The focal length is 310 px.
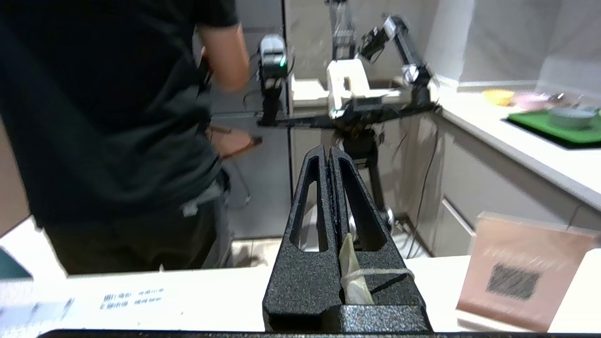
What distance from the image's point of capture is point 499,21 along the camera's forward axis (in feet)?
4.310

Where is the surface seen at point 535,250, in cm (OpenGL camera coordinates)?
(24.7, -8.1, -32.0)

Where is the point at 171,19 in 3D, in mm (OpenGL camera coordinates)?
(-200, 238, -470)

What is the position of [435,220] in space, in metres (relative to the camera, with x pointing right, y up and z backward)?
(0.630, -0.219, -1.422)

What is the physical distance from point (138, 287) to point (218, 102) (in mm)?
1082

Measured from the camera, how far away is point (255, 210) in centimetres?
174.0

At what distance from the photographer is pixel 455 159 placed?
1.229m

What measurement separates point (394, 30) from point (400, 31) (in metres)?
0.032

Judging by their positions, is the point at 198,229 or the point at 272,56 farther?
the point at 272,56

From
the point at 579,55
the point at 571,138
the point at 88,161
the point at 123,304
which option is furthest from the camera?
the point at 579,55

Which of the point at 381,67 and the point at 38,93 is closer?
the point at 38,93

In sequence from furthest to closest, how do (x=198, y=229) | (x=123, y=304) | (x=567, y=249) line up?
1. (x=198, y=229)
2. (x=123, y=304)
3. (x=567, y=249)

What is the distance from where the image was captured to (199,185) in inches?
22.91

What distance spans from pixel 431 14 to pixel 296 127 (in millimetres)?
1095

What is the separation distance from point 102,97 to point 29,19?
0.391ft

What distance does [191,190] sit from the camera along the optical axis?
1.861 feet

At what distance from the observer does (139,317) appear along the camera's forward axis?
0.404 m

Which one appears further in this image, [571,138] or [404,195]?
[404,195]

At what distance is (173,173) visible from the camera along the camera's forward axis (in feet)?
1.780

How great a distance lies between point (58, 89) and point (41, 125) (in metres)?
0.061

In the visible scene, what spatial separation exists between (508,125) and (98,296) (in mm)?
1202

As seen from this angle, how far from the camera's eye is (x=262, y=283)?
1.499 ft

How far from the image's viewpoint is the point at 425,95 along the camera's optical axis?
1284mm
